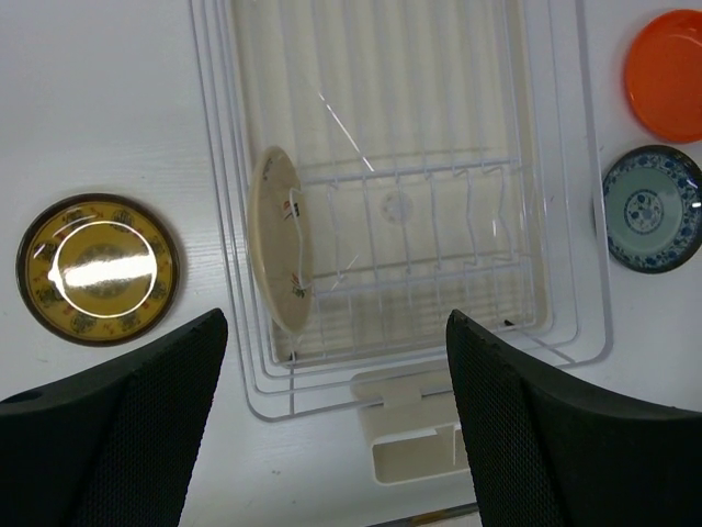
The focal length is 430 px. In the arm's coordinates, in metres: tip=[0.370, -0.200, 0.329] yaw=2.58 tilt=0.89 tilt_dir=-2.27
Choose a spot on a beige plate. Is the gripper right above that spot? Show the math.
Beige plate: at (279, 235)
Going straight down, the gripper lands at: (301, 284)
Gap right in the image: about -0.018 m
Gap up in the image: about 0.040 m
Image right, in the arm's axes = (cos(yaw), sin(yaw)) = (cos(2.58), sin(2.58)) = (-0.846, 0.533)
Image up, in the arm's axes = (-sin(yaw), cos(yaw)) = (-0.533, -0.846)
Move = gap right * image right + gap up * image up = -0.018 * (-0.846, 0.533) + 0.040 * (-0.533, -0.846) = (-0.006, -0.043) m
New position = tip + move = (0.370, -0.200) + (-0.006, -0.043) = (0.364, -0.243) m
Distance to move = sqrt((-0.006)^2 + (-0.043)^2) = 0.043 m
Lined up (within 0.02 m)? 0.043 >= 0.02, so no
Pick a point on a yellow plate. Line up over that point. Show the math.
Yellow plate: at (95, 258)
Going straight down, the gripper lands at: (301, 284)
Gap right in the image: about -0.200 m
Gap up in the image: about 0.023 m
Image right, in the arm's axes = (cos(yaw), sin(yaw)) = (cos(2.58), sin(2.58)) = (-0.846, 0.533)
Image up, in the arm's axes = (-sin(yaw), cos(yaw)) = (-0.533, -0.846)
Move = gap right * image right + gap up * image up = -0.200 * (-0.846, 0.533) + 0.023 * (-0.533, -0.846) = (0.157, -0.126) m
New position = tip + move = (0.370, -0.200) + (0.157, -0.126) = (0.527, -0.326) m
Distance to move = sqrt(0.157^2 + (-0.126)^2) = 0.201 m
Lined up to begin with (within 0.02 m)? 0.201 >= 0.02, so no
